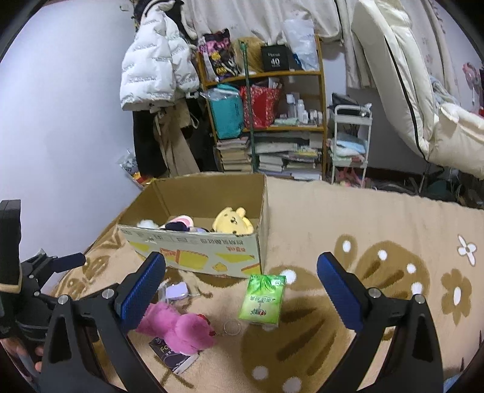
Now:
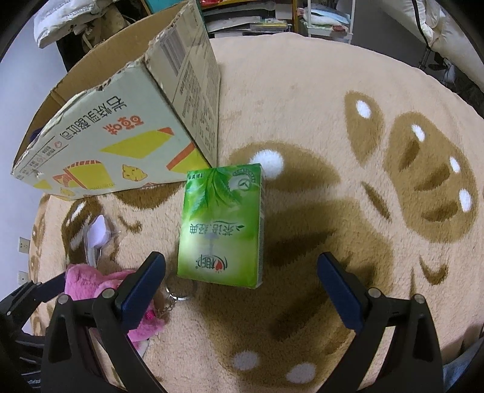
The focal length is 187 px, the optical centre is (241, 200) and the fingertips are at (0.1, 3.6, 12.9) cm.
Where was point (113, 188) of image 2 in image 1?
[196, 270]
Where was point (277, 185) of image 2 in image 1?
[290, 287]
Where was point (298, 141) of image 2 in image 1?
[305, 266]
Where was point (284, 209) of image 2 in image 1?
[292, 297]
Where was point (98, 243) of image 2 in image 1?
[174, 297]
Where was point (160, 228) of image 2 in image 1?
[225, 298]
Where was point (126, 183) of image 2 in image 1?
[209, 270]
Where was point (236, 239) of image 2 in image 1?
[271, 303]
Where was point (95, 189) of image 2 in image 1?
[183, 266]
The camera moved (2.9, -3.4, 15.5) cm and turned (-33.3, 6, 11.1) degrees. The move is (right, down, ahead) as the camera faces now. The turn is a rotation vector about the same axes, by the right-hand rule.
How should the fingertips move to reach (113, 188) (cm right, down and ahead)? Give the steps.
In image 1: (196, 270)
Lens distortion: too large to triangulate
Depth by eye ≈ 15.7 cm
Right of the camera ≈ -13.0 cm
Down from the camera ≈ -1.2 cm
Offset = (right, down, depth) - fingertips = (-13.0, -1.2, 15.7) - (0.1, 3.6, 12.9) = (-13.1, -4.8, 2.8) cm
If I closed now, would that point be between the fingertips? no
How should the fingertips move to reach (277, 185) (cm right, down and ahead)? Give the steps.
In image 1: (290, 287)
Lens distortion: too large to triangulate
Depth by eye ≈ 14.2 cm
Right of the camera = (x - centre x) × depth / focal length = (277 - 241) × 14.2 / 187 = 2.7 cm
Down from the camera = (y - centre y) × depth / focal length = (185 - 200) × 14.2 / 187 = -1.1 cm
Offset = (right, down, depth) - fingertips = (2.7, -1.1, 14.2) - (0.1, 3.6, 12.9) = (2.6, -4.7, 1.3) cm
If I closed now, would that point be between the fingertips? no
